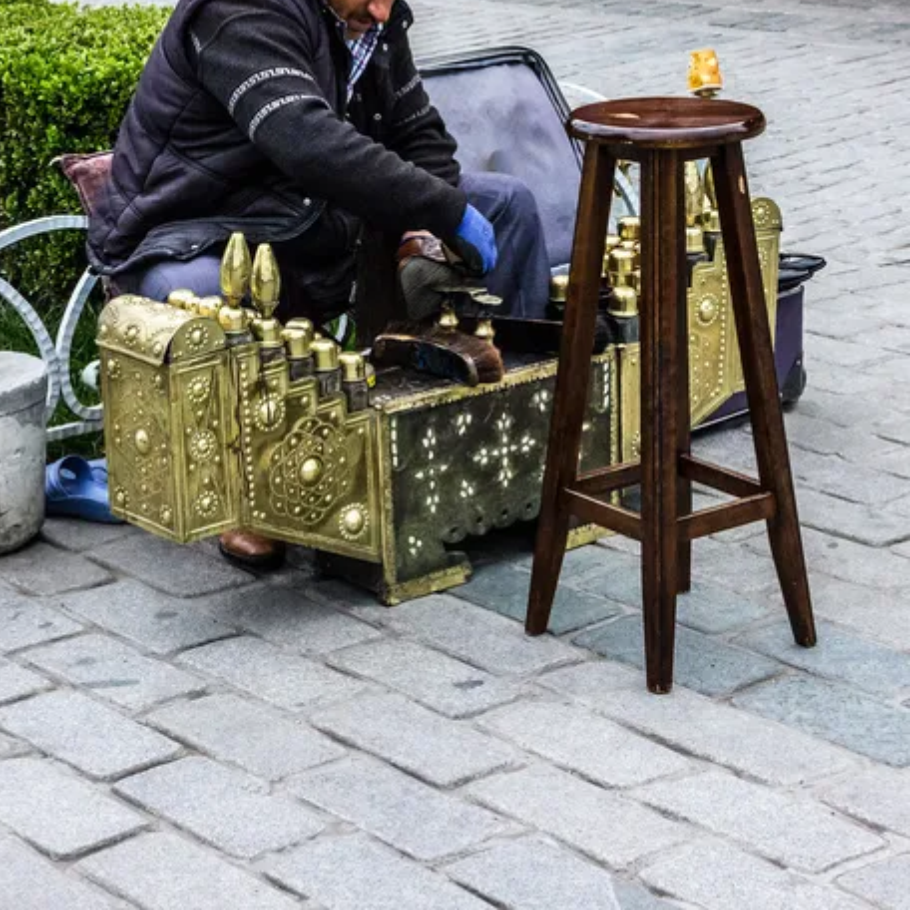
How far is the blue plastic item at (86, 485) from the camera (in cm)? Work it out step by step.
Opposite edges: (47, 465), (118, 521)
True span ≈ 19.9 cm
Apparent span = sqrt((118 - 47)^2 + (521 - 465)^2) = 90 px
Focal length ≈ 3990 px
Distance from the camera = focal length * true span / apparent span = 3990 * 19.9 / 90 = 882.2 cm
